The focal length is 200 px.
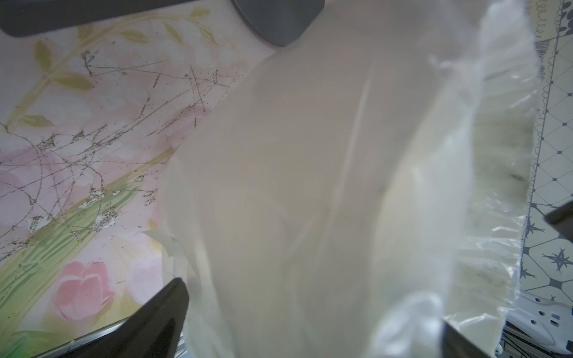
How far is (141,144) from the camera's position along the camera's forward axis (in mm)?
250

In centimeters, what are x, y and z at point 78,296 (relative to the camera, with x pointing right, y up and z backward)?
(-23.9, -13.2, -23.3)

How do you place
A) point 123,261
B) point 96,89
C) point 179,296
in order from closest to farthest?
point 179,296 → point 96,89 → point 123,261

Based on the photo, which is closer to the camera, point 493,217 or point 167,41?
point 493,217

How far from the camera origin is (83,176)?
0.736 ft

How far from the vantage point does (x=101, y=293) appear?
24.3 cm

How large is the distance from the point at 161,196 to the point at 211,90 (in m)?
0.154

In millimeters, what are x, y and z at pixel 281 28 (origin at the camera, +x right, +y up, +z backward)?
(-5, 222, -323)

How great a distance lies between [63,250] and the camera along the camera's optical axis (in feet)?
0.727

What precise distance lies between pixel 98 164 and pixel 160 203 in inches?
3.00

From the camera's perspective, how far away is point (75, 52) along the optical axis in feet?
0.698

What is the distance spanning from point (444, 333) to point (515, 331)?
0.425m

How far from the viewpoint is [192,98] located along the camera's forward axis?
27.8 centimetres

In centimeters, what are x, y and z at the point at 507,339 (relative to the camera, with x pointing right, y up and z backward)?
(35.4, -24.3, -31.7)

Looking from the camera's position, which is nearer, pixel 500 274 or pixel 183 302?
pixel 183 302

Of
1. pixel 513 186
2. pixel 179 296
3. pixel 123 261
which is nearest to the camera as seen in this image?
pixel 179 296

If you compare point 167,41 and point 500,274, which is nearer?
point 500,274

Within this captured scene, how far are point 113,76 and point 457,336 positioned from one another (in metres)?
0.343

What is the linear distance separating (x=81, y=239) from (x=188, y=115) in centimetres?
18.3

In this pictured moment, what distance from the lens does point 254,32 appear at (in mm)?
308

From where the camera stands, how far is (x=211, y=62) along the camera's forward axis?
11.27 inches

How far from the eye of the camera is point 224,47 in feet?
0.966

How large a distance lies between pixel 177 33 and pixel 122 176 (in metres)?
0.185
